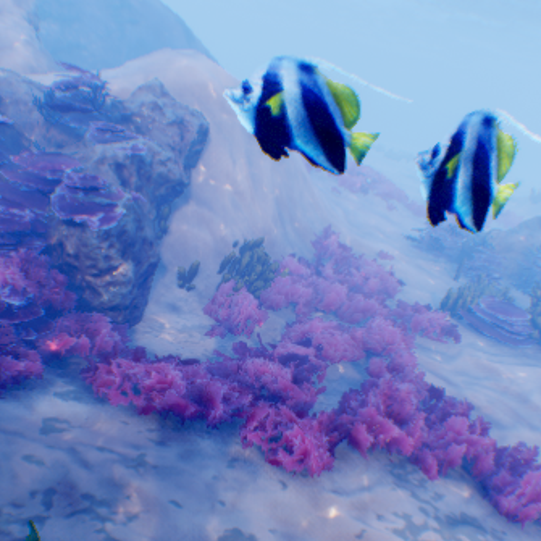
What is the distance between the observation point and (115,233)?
24.7 feet

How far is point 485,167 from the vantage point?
2.72 meters

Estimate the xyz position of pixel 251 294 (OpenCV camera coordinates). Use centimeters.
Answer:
(-39, 52, 981)

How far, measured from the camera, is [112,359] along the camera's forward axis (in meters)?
5.85

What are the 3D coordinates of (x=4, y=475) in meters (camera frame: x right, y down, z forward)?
(-2.09, 1.61, 3.76)

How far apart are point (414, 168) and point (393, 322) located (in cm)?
3236

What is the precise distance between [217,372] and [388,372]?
291 cm

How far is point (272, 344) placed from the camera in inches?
332

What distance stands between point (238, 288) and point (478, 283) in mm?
7644

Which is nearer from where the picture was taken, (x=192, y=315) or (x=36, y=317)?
(x=36, y=317)

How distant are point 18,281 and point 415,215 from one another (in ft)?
61.0

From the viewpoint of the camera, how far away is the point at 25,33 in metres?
13.1

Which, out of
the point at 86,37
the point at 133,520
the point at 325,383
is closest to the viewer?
the point at 133,520

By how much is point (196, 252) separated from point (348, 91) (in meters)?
8.60

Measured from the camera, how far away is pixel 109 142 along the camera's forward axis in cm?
898

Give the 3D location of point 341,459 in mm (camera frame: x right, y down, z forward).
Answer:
(816, 2208, 5774)

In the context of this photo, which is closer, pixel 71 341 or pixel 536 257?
pixel 71 341

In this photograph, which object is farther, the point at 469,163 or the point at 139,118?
the point at 139,118

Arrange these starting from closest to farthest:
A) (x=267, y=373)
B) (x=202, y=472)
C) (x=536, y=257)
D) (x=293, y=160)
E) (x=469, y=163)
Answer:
(x=469, y=163) → (x=202, y=472) → (x=267, y=373) → (x=293, y=160) → (x=536, y=257)

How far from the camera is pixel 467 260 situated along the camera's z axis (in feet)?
55.5

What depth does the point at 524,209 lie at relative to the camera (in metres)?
30.0

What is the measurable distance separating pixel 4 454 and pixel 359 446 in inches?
148

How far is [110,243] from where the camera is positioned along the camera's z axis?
291 inches
